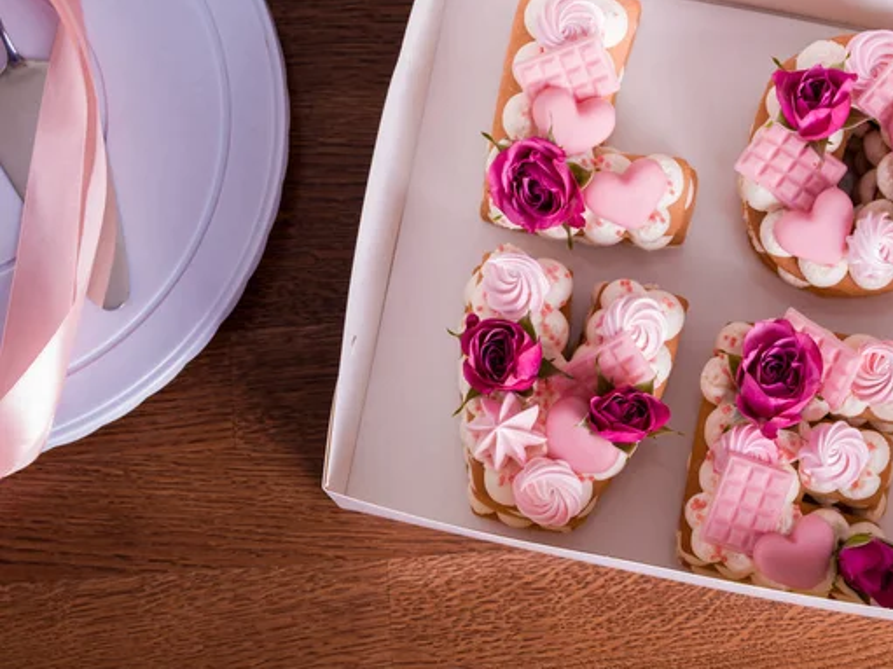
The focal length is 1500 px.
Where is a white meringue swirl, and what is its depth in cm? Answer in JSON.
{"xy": [549, 491], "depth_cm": 54.0}
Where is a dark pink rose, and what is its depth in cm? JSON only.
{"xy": [776, 374], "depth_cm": 53.1}
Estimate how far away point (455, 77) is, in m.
0.591
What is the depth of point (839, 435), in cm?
54.4
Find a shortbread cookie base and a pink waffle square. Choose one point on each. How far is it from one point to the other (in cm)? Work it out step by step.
Shortbread cookie base: at (792, 261), depth: about 56.3 cm
Pink waffle square: at (789, 166), depth: about 55.9 cm
Difference in the image plane: about 3.5 cm
Depth difference = 56.3 - 55.9 = 0.4 cm
Distance = sqrt(difference in the image plane^2 + depth difference^2) = sqrt(3.5^2 + 0.4^2) = 3.5 cm
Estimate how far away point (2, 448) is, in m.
0.512
